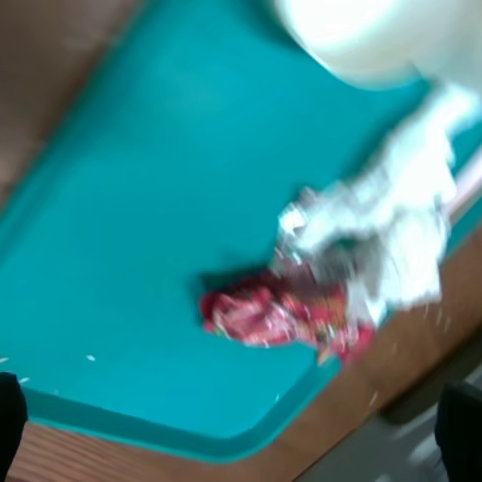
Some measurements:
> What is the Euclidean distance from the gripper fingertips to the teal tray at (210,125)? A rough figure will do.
7 in
